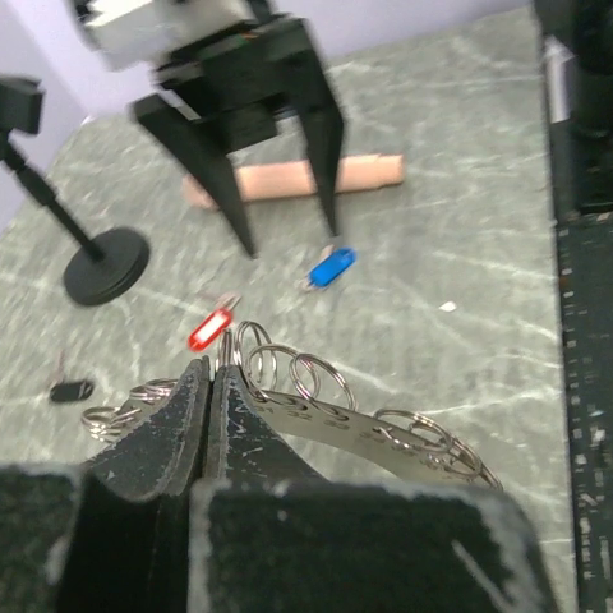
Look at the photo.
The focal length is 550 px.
### Suppose another picture is butted against this photo's right edge. Is the black tag at pixel (73, 390) nearer that shared border than the opposite edge?
No.

### Sweeping across the picture rightward, which of the blue-tagged key at pixel (337, 262) or the black tag at pixel (73, 390) gets touched last?
The blue-tagged key.

### In photo terms, if a rope tied to the black round-based stand at pixel (100, 277) is pulled rightwards, does the black round-based stand at pixel (100, 277) move away from the centre or toward the centre?
Toward the centre.

